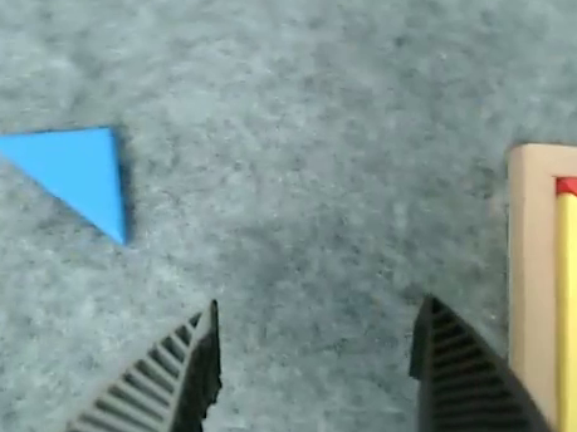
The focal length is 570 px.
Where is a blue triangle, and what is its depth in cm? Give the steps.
Location: (74, 176)
Edges: (54, 195), (105, 125)
Size in pixels = √((105 - 54)² + (195 - 125)²) = 87 px
Actual size ≈ 2.3 cm
Depth = focal length · actual size / size in pixels = 570 · 2.3 / 87 = 15.1 cm
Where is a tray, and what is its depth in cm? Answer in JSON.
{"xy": [528, 251], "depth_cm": 16.0}
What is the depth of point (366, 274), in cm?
15.9
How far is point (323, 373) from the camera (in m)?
0.15
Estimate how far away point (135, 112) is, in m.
0.16
